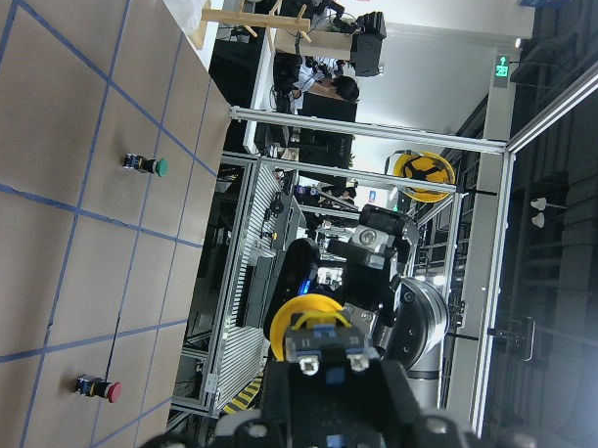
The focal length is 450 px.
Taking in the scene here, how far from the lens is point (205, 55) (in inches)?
52.58

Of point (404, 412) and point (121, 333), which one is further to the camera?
point (121, 333)

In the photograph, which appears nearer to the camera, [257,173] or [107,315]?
[107,315]

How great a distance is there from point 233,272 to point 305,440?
2018 mm

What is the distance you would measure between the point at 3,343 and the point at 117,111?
1.470 feet

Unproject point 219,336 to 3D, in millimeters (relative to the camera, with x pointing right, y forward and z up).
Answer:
(-360, 2060, -514)

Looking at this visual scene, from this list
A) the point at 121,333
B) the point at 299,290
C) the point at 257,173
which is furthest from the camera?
the point at 257,173

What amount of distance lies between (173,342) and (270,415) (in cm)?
134.1

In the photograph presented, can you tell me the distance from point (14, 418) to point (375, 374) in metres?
0.784

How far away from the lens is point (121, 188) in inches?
36.23

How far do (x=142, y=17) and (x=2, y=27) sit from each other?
36.6 centimetres

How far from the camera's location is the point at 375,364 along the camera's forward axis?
0.143 m

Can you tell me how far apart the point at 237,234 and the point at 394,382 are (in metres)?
2.046

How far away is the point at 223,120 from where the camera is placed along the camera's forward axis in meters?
1.490

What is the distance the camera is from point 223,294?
2.096 m

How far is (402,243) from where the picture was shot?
0.258 metres

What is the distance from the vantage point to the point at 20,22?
1.945 feet

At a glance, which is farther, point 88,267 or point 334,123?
point 334,123

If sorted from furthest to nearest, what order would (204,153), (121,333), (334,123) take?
1. (334,123)
2. (204,153)
3. (121,333)

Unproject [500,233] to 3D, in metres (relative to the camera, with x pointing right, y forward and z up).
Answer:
(0.667, 1.506, -0.031)

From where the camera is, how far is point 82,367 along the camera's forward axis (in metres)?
0.885

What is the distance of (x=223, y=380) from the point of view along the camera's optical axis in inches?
85.30

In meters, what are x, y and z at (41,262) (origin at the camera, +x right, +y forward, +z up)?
(-0.407, 0.715, -0.061)
